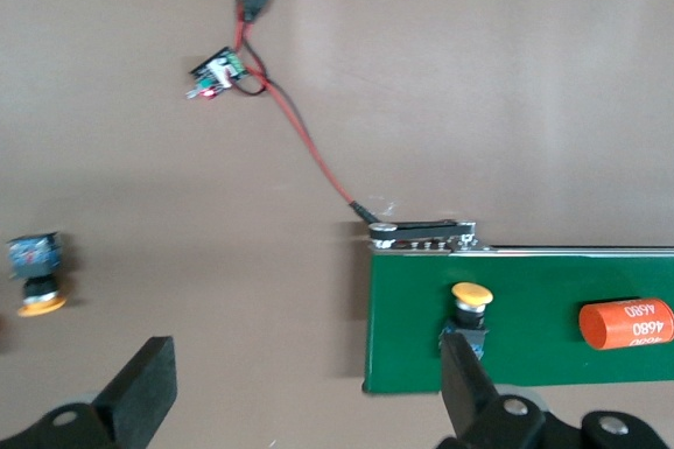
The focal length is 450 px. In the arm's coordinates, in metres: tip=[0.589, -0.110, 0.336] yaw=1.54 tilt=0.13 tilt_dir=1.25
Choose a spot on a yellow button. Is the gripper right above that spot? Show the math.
Yellow button: pixel (36, 280)
Where the gripper would land: (290, 192)
Offset right in the picture ≈ -0.259 m
Offset up in the picture ≈ -0.075 m
Picture right, in the arm's axes = (cos(yaw), sin(yaw)) = (cos(1.54), sin(1.54)) = (0.031, 1.000)
Picture up, in the arm's axes = (-sin(yaw), cos(yaw)) = (-1.000, 0.031)
Move = offset right × picture right + offset up × picture up = -0.259 × (0.031, 1.000) + (-0.075) × (-1.000, 0.031) = (0.067, -0.261) m
Goal = tip + move = (0.589, -0.110) + (0.067, -0.261) = (0.656, -0.371) m
Length of the move = √(0.067² + (-0.261)²) = 0.269 m
Lined up (within 0.02 m)? 0.269 ≥ 0.02, so no
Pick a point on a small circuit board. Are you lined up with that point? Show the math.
Small circuit board: pixel (220, 77)
Where the gripper would land: (290, 192)
Offset right in the picture ≈ -0.068 m
Offset up in the picture ≈ 0.125 m
Picture right, in the arm's axes = (cos(yaw), sin(yaw)) = (cos(1.54), sin(1.54)) = (0.031, 1.000)
Picture up, in the arm's axes = (-sin(yaw), cos(yaw)) = (-1.000, 0.031)
Move = offset right × picture right + offset up × picture up = -0.068 × (0.031, 1.000) + 0.125 × (-1.000, 0.031) = (-0.127, -0.064) m
Goal = tip + move = (0.589, -0.110) + (-0.127, -0.064) = (0.462, -0.174) m
Length of the move = √((-0.127)² + (-0.064)²) = 0.142 m
Lined up (within 0.02 m)? 0.142 ≥ 0.02, so no
